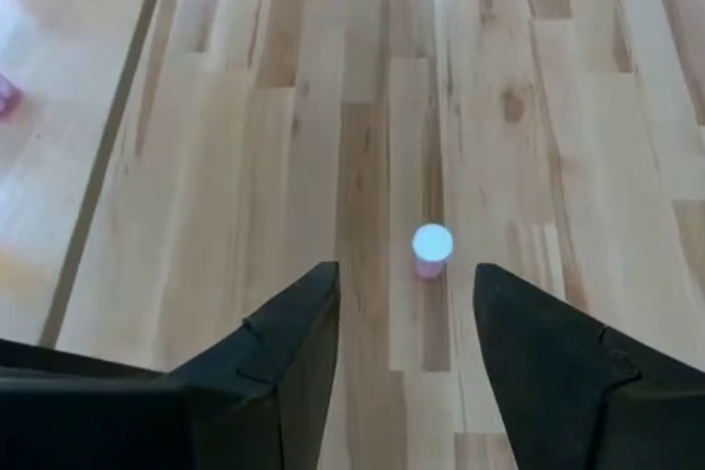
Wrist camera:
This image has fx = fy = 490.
[INFO] the white cap located at 434,238 width: 2.6 cm
[INFO] the white cap located at 434,238 distance from viewpoint: 32.8 cm
